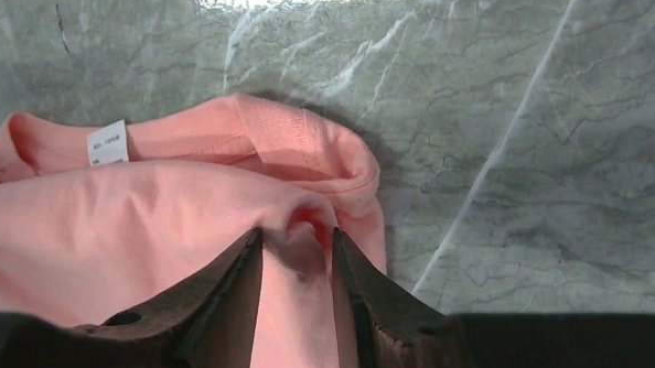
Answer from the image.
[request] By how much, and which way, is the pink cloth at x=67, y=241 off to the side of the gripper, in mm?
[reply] Something like 104 millimetres to the left.
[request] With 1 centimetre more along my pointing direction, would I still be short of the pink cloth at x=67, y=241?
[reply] yes
